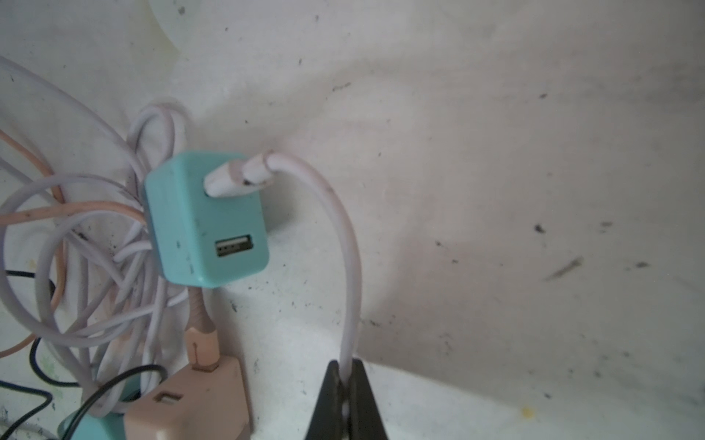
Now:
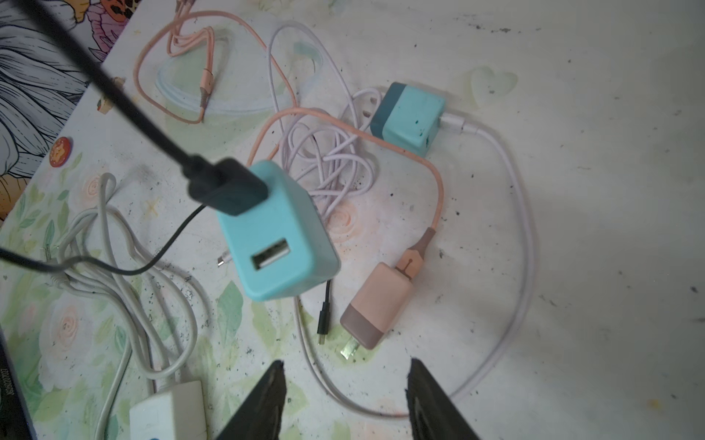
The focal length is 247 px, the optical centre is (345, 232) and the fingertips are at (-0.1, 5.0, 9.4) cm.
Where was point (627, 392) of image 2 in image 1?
[494, 406]
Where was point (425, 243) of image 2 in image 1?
[199, 308]
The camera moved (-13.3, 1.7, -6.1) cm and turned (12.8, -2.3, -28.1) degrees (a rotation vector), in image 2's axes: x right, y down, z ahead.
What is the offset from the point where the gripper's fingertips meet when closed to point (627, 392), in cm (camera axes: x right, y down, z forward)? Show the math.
Same point in image 1: (494, 406)
Lens distortion: small
With the camera's turn undone = (494, 406) rotated by (-12.8, 2.3, 28.1) degrees = (404, 584)
Shift in x = 404 - 627 = -223 px
Pixels from centre = 404 - 345 = 59 px
Depth = (focal length * move right - pixels from centre * move ahead) / shift = (247 * (-13.3) - 59 * (-6.1)) / (-223) = (-3285.1 - (-359.9)) / (-223) = -2925.2 / (-223) = 13.1 cm
Right of the camera: about 15.1 cm
Down from the camera: about 7.9 cm
From the fingertips = (right, down, depth) - fingertips = (15.1, 7.9, 13.1) - (-0.1, 5.0, 9.4) = (15.2, 2.9, 3.7) cm
Is that point where the fingertips would close? no
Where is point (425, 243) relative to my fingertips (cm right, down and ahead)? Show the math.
Same point in image 1: (199, 308)
Lens distortion: small
With the camera's turn undone = (199, 308) rotated by (-12.8, 2.3, 28.1) degrees = (171, 286)
Shift in x = 171 - 425 = -254 px
Pixels from centre = 171 - 345 = -174 px
Depth = (focal length * move right - pixels from centre * move ahead) / shift = (247 * (-13.3) - (-174) * (-6.1)) / (-254) = (-3285.1 - 1061.4) / (-254) = -4346.5 / (-254) = 17.1 cm
Right of the camera = (x - centre x) * depth / focal length = (425 - 345) * 17.1 / 247 = 5.5 cm
Down from the camera = (y - centre y) * depth / focal length = (243 - 232) * 17.1 / 247 = 0.8 cm
From the fingertips = (right, down, depth) - fingertips = (5.5, 0.8, 17.1) - (-0.1, 5.0, 9.4) = (5.6, -4.2, 7.7) cm
Is that point where the fingertips would close? no
